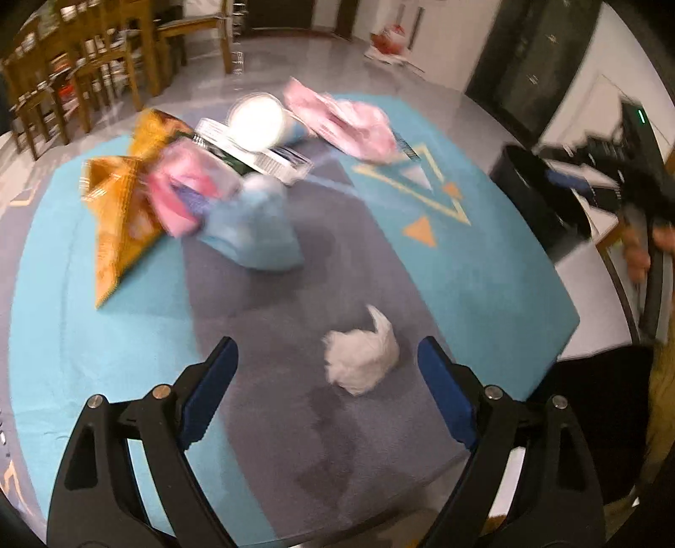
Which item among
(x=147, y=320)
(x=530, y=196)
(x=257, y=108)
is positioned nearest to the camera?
(x=147, y=320)

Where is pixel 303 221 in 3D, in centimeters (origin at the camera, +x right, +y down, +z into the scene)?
(-2.1, -4.3, 21.7)

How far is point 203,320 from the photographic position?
162 mm

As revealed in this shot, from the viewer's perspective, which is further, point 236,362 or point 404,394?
point 404,394

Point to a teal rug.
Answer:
(85,337)

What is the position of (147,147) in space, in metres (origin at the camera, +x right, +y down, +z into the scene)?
(-0.125, -0.086, 0.132)

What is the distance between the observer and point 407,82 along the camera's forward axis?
148.3 cm

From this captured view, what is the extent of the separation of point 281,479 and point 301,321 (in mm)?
109

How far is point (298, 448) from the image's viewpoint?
132 millimetres

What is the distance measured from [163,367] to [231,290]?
0.076 meters

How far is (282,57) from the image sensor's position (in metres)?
1.466

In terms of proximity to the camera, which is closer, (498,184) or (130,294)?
(130,294)

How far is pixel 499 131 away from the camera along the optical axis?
136.2 centimetres

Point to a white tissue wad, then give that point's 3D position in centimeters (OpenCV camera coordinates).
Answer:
[362,358], at (2.0, 5.0, 14.3)

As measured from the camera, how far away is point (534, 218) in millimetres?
270

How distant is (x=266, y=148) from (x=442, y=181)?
8.34 inches

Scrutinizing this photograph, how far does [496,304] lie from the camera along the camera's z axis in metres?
0.207

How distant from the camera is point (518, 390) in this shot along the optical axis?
6.51 inches

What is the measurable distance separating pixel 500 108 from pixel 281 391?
8.873 feet
